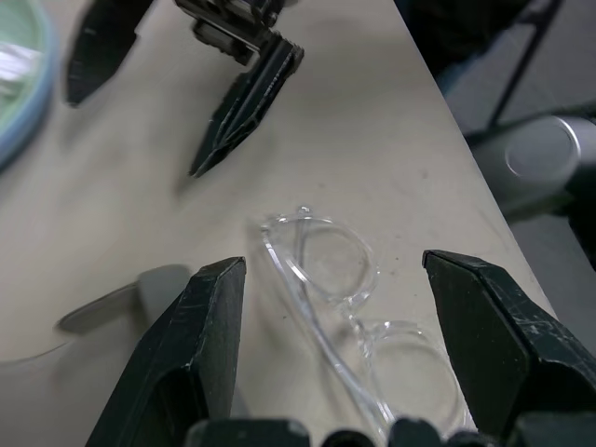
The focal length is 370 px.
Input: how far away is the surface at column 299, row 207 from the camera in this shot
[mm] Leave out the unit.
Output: 193
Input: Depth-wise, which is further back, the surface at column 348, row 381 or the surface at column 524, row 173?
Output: surface at column 524, row 173
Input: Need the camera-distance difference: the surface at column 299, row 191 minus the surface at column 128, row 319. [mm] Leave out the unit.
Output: 28
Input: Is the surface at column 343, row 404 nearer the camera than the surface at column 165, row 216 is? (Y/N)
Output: Y
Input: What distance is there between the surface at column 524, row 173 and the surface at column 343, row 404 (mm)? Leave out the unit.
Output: 282
